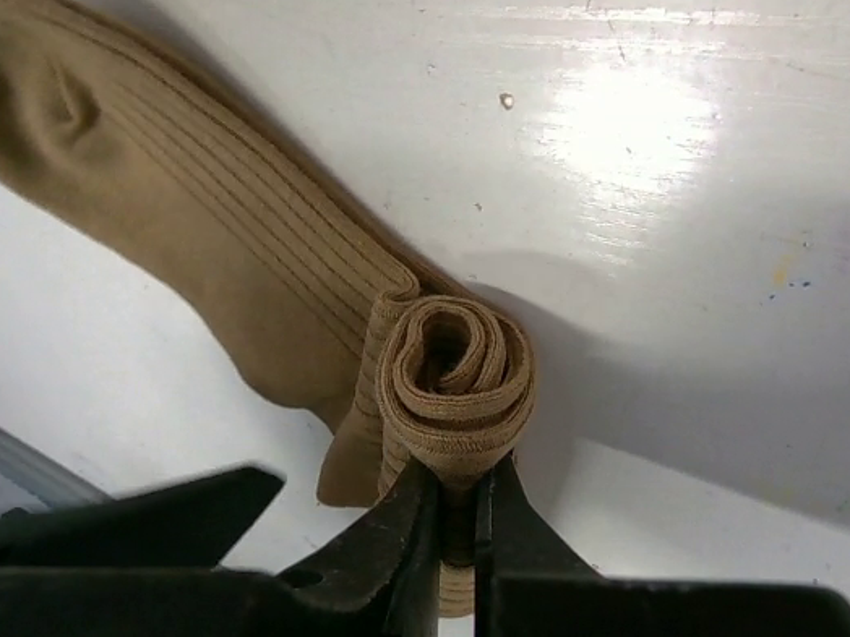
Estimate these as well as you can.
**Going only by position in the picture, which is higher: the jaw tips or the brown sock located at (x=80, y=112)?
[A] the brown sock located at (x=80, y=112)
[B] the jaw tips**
A

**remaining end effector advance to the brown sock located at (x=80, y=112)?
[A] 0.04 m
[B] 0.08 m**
B

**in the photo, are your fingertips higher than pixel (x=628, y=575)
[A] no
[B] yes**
B

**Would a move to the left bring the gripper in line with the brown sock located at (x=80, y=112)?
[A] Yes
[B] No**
A

